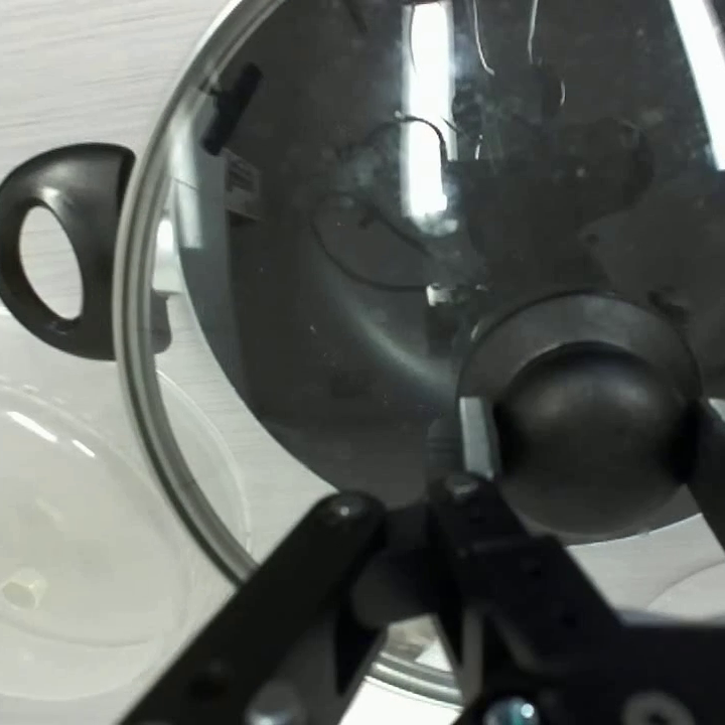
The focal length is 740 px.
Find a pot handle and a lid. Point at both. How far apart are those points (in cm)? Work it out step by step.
Pot handle: pixel (71, 182), depth ≈ 25.5 cm
Lid: pixel (438, 167), depth ≈ 20.4 cm
Difference in the image plane ≈ 12.8 cm
Depth difference = 25.5 - 20.4 = 5.1 cm
Distance = √(difference in the image plane² + depth difference²) = √(12.8² + 5.1²) = 13.8 cm
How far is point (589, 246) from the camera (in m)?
0.209
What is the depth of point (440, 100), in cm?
19.9
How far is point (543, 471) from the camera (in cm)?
15.9
